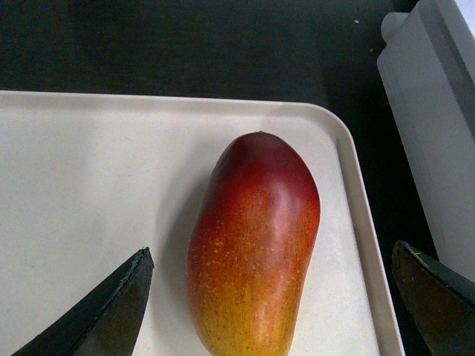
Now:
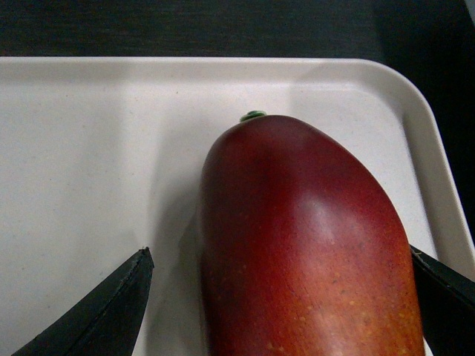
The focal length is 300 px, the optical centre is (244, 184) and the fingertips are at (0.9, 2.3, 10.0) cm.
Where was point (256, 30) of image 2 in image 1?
[241, 81]
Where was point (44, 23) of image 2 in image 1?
[101, 72]
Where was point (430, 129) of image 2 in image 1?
[351, 150]
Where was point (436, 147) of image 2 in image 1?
[354, 162]
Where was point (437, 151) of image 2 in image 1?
[354, 165]
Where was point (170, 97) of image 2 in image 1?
[182, 122]
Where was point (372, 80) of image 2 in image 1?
[315, 117]
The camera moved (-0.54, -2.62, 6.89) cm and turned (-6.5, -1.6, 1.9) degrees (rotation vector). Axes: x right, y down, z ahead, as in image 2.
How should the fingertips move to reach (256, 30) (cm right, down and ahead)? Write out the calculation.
Match in image 1: (241, 81)
Lens distortion: small
Without the rotation = (241, 81) rotated by (6.5, 1.6, -1.9) degrees = (245, 41)
Disparity in x = 245 - 256 = -11 px
Pixels from centre = 245 - 244 = 1 px
Depth = (focal length × move right - pixels from centre × move ahead) / disparity = (300 × (-0.54) - 1 × 6.89) / (-11) = (-162 - 6.89) / (-11) = -168.89 / (-11) = 15.4 cm
Right of the camera = (x - centre x) × depth / focal length = (256 - 244) × 15.4 / 300 = 0.6 cm
Down from the camera = (y - centre y) × depth / focal length = (30 - 184) × 15.4 / 300 = -7.9 cm
Offset = (right, down, depth) - fingertips = (0.6, -7.9, 15.4) - (0.9, 2.3, 10.0) = (-0.3, -10.2, 5.4) cm
Between the fingers? no
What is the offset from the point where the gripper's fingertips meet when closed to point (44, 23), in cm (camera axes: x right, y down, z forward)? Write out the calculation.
Match in image 1: (101, 72)
Lens distortion: small
Without the rotation = (101, 72) rotated by (6.5, 1.6, -1.9) degrees = (100, 38)
Disparity in x = 100 - 44 = 56 px
Pixels from centre = 100 - 244 = -144 px
Depth = (focal length × move right - pixels from centre × move ahead) / disparity = (300 × (-0.54) - (-144) × 6.89) / 56 = (-162 - (-992.16)) / 56 = 830.16 / 56 = 14.8 cm
Right of the camera ≈ -10.0 cm
Down from the camera ≈ -8.1 cm
Offset = (right, down, depth) - fingertips = (-10.0, -8.1, 14.8) - (0.9, 2.3, 10.0) = (-10.9, -10.4, 4.8) cm
Between the fingers? no
